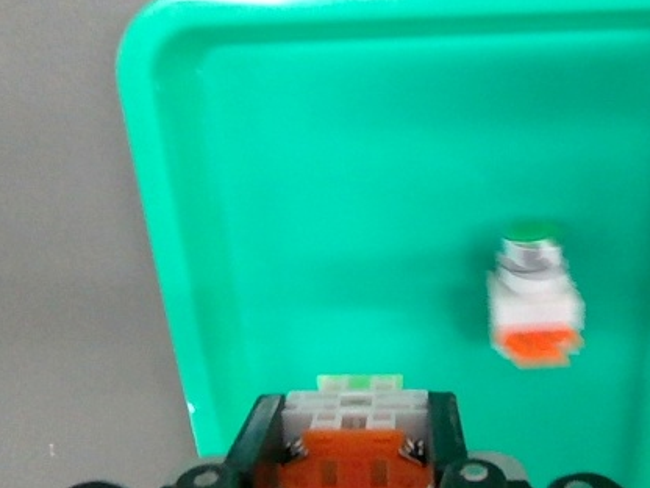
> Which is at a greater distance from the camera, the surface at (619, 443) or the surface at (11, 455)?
The surface at (11, 455).
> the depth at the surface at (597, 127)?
25.4 cm.
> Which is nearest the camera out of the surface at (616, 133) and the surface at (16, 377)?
The surface at (616, 133).
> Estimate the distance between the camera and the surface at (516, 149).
26.4 cm.
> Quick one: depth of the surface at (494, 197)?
27.5 cm.
